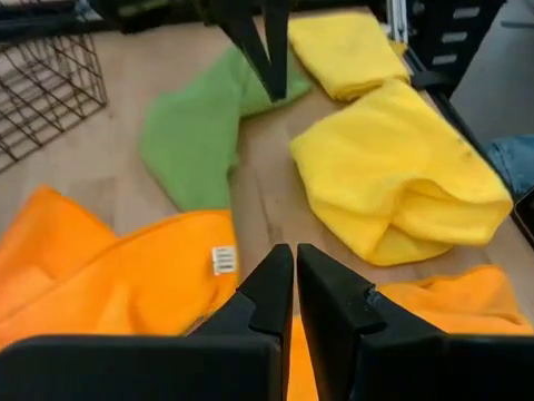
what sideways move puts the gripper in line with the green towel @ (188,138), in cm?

left: 8.0 cm

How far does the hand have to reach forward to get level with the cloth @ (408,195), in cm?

18.9 cm

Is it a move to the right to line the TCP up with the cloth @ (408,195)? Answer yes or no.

yes

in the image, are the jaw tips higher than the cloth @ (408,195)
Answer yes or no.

no

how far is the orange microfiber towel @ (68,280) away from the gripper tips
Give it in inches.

8.3 in

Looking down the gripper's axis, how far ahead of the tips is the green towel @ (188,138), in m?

0.252 m

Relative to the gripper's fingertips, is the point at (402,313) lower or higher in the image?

lower

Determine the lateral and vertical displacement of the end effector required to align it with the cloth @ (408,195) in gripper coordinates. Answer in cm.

right: 11.4 cm and down: 4.1 cm

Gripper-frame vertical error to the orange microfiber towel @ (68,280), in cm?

down: 8.3 cm

